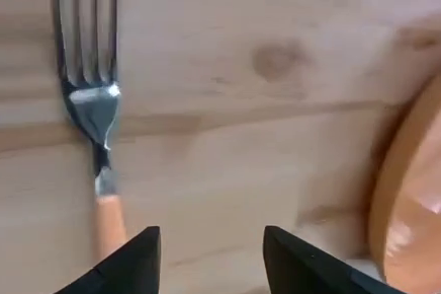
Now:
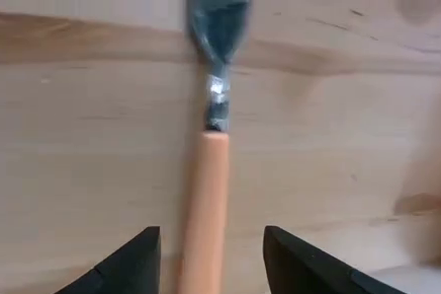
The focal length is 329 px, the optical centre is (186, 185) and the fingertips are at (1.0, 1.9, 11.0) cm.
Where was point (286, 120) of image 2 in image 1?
[174, 171]
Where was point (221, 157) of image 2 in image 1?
[116, 213]
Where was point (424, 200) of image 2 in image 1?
[323, 210]
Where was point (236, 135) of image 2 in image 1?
[129, 191]
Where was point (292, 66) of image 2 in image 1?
[170, 129]
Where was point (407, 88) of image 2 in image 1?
[280, 129]
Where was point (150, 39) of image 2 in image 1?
[34, 132]
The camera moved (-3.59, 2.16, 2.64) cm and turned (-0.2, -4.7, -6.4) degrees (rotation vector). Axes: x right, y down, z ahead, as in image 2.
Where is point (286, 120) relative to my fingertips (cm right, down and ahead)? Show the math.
Same point in image 1: (174, 171)
Lens distortion: small
Without the rotation = (174, 171) rotated by (0.2, 4.7, 6.4) degrees = (203, 170)
Parallax in x = 203 - 286 = -83 px
Pixels from centre = 203 - 186 = 17 px
Depth = (focal length * move right - pixels from centre * move ahead) / parallax = (329 * (-3.59) - 17 * 2.64) / (-83) = (-1181.11 - 44.88) / (-83) = -1225.99 / (-83) = 14.8 cm
Right of the camera = (x - centre x) * depth / focal length = (286 - 186) * 14.8 / 329 = 4.5 cm
Down from the camera = (y - centre y) * depth / focal length = (120 - 185) * 14.8 / 329 = -2.9 cm
Offset = (right, down, depth) - fingertips = (4.5, -2.9, 14.8) - (1.0, 1.9, 11.0) = (3.5, -4.8, 3.8) cm
Between the fingers? no
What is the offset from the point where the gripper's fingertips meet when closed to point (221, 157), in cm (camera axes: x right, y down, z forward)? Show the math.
Same point in image 1: (116, 213)
Lens distortion: small
Without the rotation = (116, 213) rotated by (0.2, 4.7, 6.4) degrees = (141, 205)
Parallax in x = 141 - 221 = -80 px
Pixels from centre = 141 - 186 = -45 px
Depth = (focal length * move right - pixels from centre * move ahead) / parallax = (329 * (-3.59) - (-45) * 2.64) / (-80) = (-1181.11 - (-118.8)) / (-80) = -1062.31 / (-80) = 13.3 cm
Right of the camera = (x - centre x) * depth / focal length = (221 - 186) * 13.3 / 329 = 1.4 cm
Down from the camera = (y - centre y) * depth / focal length = (157 - 185) * 13.3 / 329 = -1.1 cm
Offset = (right, down, depth) - fingertips = (1.4, -1.1, 13.3) - (1.0, 1.9, 11.0) = (0.4, -3.0, 2.3) cm
Between the fingers? no
